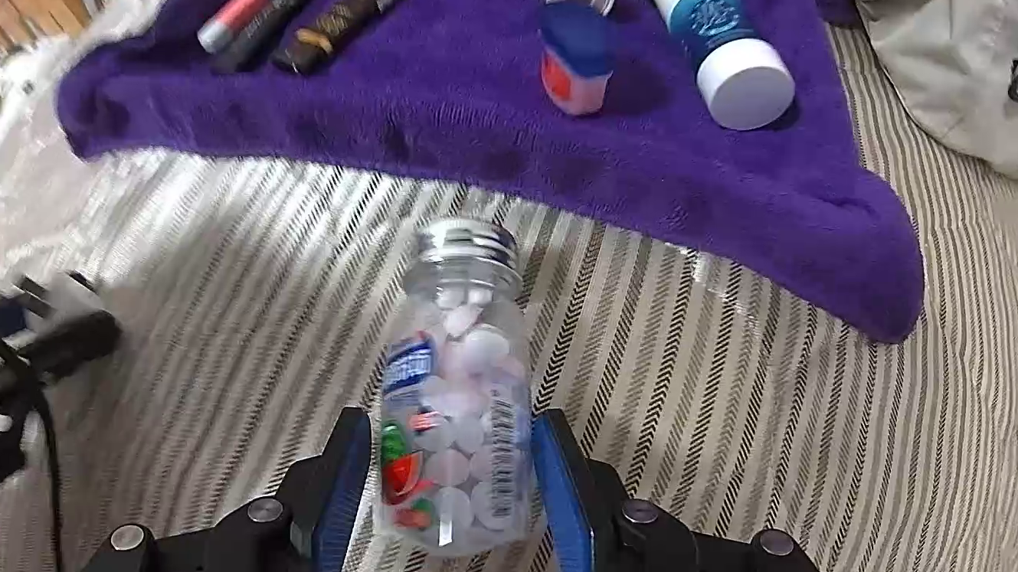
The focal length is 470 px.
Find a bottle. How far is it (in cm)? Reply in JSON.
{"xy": [457, 423], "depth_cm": 9.7}
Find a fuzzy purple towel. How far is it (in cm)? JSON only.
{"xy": [436, 71], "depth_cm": 17.6}
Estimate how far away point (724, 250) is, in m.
0.128
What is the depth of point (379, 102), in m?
0.129
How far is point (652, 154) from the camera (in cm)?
11.0
